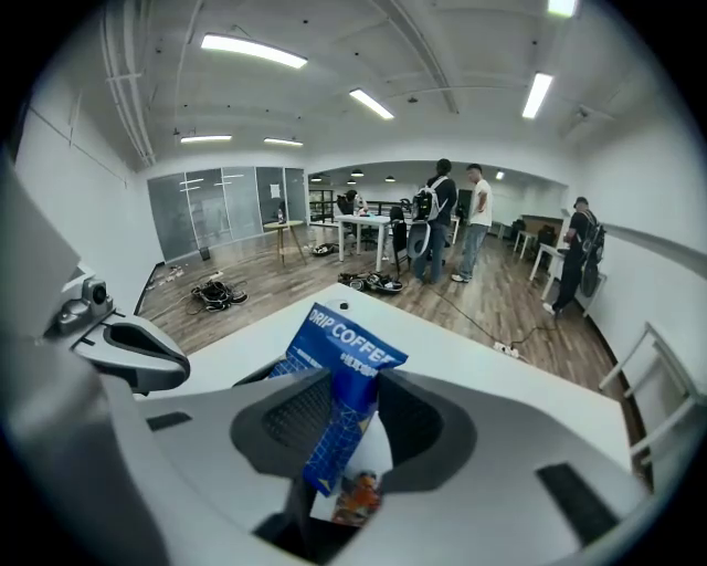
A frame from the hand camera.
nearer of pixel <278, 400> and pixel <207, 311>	Pixel <278, 400>.
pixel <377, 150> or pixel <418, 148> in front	Pixel <418, 148>.
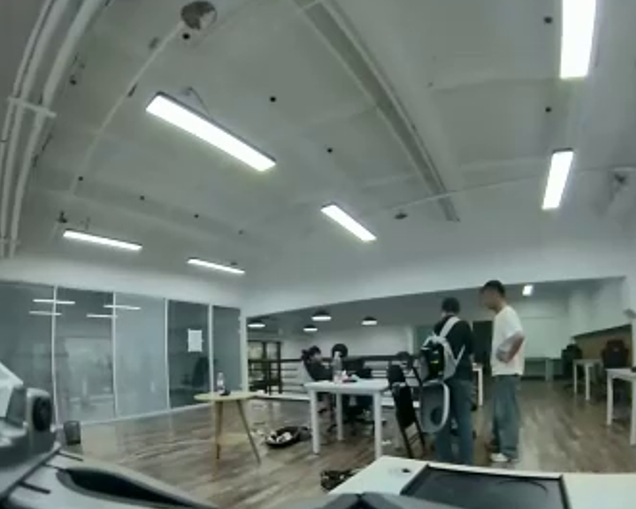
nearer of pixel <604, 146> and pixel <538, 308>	Pixel <604, 146>.
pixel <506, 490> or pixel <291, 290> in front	Pixel <506, 490>.
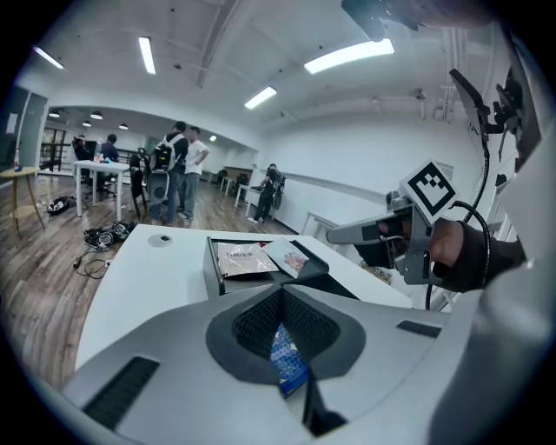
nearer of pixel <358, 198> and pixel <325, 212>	Pixel <358, 198>.
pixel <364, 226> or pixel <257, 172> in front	Pixel <364, 226>.
